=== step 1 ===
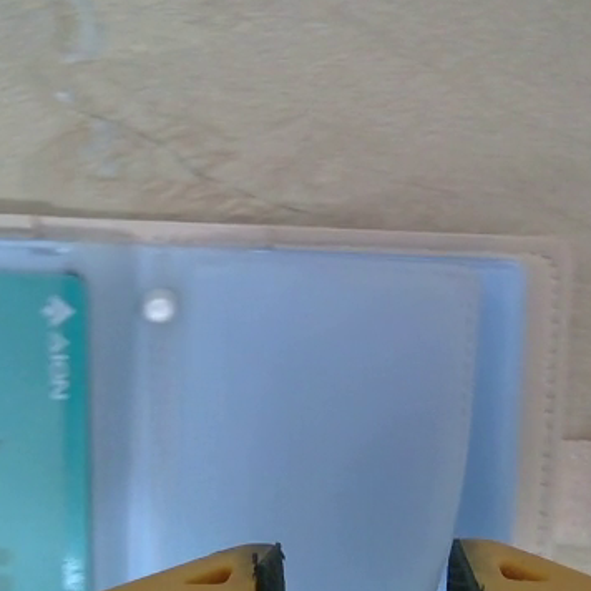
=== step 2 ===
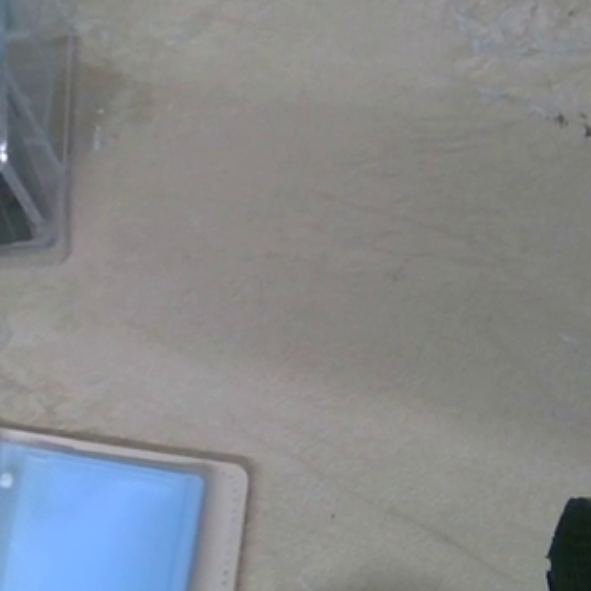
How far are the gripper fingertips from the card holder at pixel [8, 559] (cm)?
15.5 centimetres.
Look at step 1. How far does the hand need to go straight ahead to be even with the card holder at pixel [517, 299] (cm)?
5.2 centimetres.
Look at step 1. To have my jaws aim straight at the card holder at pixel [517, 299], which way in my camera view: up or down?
Up.
